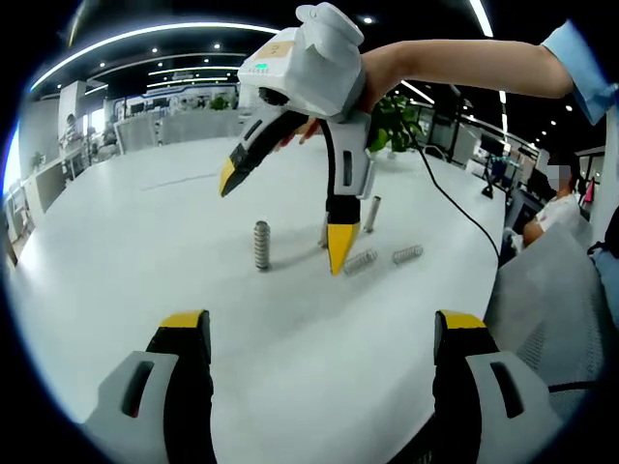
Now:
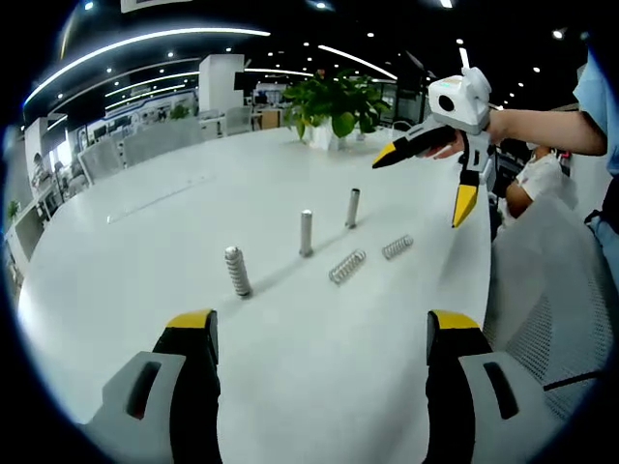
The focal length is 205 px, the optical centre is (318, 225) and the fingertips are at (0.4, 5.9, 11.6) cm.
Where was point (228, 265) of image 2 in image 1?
[255, 236]
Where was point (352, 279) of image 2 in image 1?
[362, 274]
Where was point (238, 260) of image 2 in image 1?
[265, 234]
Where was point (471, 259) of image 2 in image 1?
[474, 277]
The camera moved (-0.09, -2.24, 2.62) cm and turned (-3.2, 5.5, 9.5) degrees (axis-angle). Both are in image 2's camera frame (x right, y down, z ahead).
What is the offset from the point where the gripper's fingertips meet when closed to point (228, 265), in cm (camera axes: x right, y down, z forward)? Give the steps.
Same point in image 1: (255, 236)
Lens distortion: too large to triangulate
Depth by eye ≈ 16.0 cm
Right of the camera ≈ -7.6 cm
Down from the camera ≈ 3.3 cm
Offset = (right, down, depth) − fingertips = (-7.6, 3.3, 16.0) − (0.4, 5.9, 11.6) = (-8.0, -2.6, 4.4) cm
If I closed now, would that point be between the fingertips? no
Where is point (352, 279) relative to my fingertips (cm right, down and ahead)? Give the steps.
Same point in image 1: (362, 274)
Lens distortion: small
Without the rotation = (362, 274) rotated by (3.2, -5.5, -9.5) degrees = (348, 255)
Shift in y = 255 − 279 = -24 px
Pixels from centre = 255 − 225 = 30 px
Depth = (focal length × move down − pixels from centre × move ahead) ÷ shift = (205 × (-2.24) − 30 × 2.62) ÷ (-24) = (-459.2 − 78.6) ÷ (-24) = -537.8 ÷ (-24) = 22.4 cm
Right of the camera ≈ 3.9 cm
Down from the camera ≈ 6.0 cm
Offset = (right, down, depth) − fingertips = (3.9, 6.0, 22.4) − (0.4, 5.9, 11.6) = (3.5, 0.1, 10.8) cm
If I closed now, would that point be between the fingertips? no
